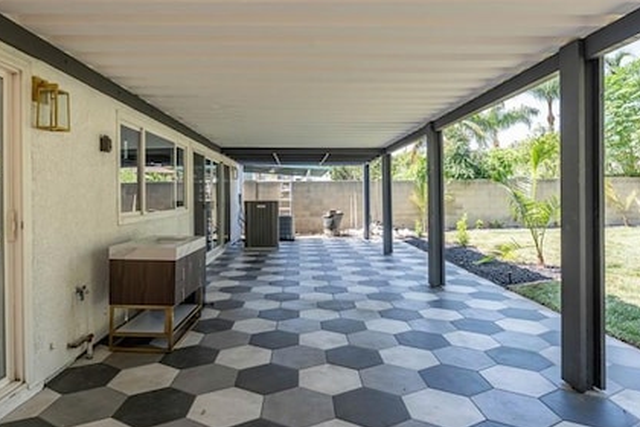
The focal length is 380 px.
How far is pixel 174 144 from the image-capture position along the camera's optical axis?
5.54m

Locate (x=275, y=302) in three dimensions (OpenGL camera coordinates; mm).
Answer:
(-582, -1111, -4753)

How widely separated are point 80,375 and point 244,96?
3029 millimetres

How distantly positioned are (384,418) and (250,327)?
189 centimetres

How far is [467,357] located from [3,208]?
3.57 m

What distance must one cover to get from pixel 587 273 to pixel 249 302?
11.5 feet

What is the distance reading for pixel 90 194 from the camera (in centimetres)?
327

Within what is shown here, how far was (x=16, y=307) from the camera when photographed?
2.44m

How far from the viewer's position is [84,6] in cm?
212

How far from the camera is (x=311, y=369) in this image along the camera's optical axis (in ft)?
9.66

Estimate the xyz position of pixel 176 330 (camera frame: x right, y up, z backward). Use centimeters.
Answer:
(-138, -110, -356)

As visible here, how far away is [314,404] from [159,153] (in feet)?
12.9

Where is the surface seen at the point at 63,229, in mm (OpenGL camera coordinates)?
(-1986, -120, -2845)

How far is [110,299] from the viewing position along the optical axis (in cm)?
326

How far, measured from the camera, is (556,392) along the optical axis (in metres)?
2.66

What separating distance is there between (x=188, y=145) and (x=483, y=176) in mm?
11662

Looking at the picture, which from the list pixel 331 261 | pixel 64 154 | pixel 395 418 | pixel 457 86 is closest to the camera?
pixel 395 418

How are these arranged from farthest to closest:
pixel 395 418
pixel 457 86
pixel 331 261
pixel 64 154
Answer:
1. pixel 331 261
2. pixel 457 86
3. pixel 64 154
4. pixel 395 418

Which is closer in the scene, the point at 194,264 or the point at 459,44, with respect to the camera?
the point at 459,44

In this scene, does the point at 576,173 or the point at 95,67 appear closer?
the point at 576,173

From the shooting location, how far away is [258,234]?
366 inches

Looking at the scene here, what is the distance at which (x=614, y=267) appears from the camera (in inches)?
259
